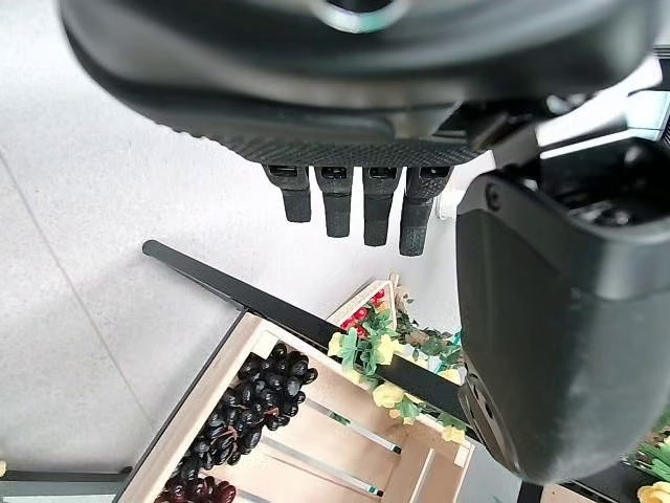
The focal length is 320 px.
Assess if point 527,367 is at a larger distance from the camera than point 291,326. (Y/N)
N
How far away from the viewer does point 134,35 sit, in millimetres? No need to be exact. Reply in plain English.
Roughly 44 mm from the viewpoint.
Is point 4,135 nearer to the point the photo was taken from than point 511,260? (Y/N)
N
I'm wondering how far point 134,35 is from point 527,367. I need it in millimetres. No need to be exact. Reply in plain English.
Around 87 mm.
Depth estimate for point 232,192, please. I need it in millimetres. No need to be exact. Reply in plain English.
Point 232,192 sits about 730 mm away.
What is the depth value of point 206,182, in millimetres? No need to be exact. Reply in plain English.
Approximately 672 mm.
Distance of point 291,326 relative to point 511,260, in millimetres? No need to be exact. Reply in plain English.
359 mm
